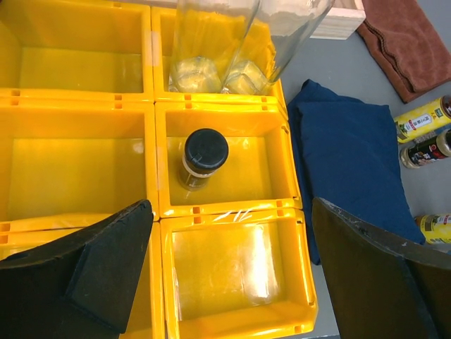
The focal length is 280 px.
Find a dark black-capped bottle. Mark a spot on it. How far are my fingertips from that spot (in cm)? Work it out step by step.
Where the fingertips would meet: pixel (230, 205), depth: about 14.9 cm
Dark black-capped bottle: pixel (204, 156), depth: about 25.1 cm
Forward = object depth - fingertip depth = 25.1 - 14.9 = 10.2 cm
Right of the fingertips: about -2.3 cm
Down from the fingertips: about -3.2 cm
Total distance = sqrt(forward^2 + right^2 + down^2) = sqrt(10.2^2 + (-2.3)^2 + (-3.2)^2) = 10.9 cm
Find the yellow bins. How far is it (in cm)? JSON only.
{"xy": [232, 282], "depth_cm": 33.3}
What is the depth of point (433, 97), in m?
0.519
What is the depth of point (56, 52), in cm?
34.4
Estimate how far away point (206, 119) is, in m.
0.318
